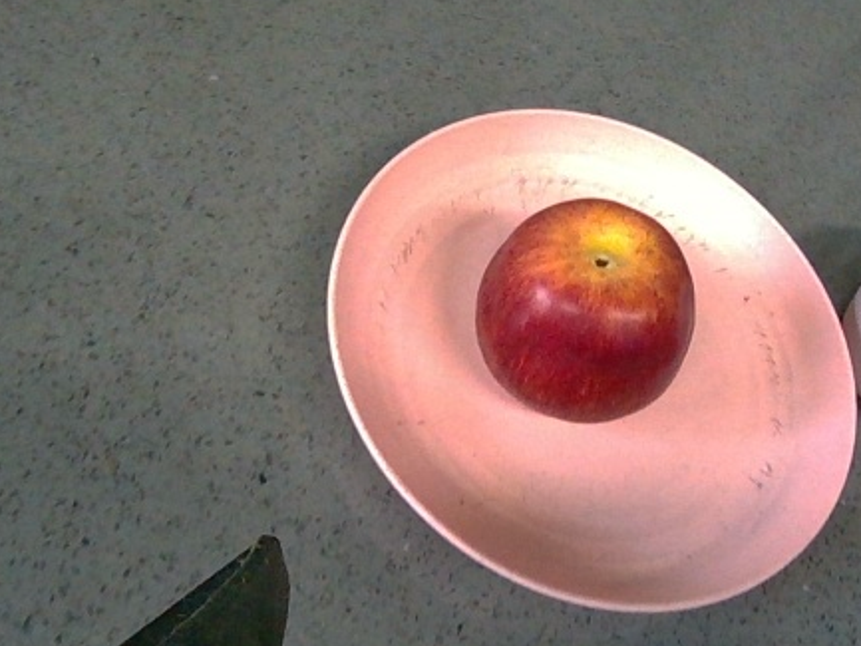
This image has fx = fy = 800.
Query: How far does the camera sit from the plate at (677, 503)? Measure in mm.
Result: Close to 317 millimeters.
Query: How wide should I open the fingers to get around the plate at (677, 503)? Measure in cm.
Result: Probably around 21.7 centimeters.
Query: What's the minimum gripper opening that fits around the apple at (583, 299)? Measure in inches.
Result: It's about 3.0 inches across.
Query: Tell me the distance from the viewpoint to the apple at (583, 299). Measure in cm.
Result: 26.4 centimeters.
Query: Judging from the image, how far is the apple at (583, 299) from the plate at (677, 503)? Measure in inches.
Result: Just about 3.9 inches.
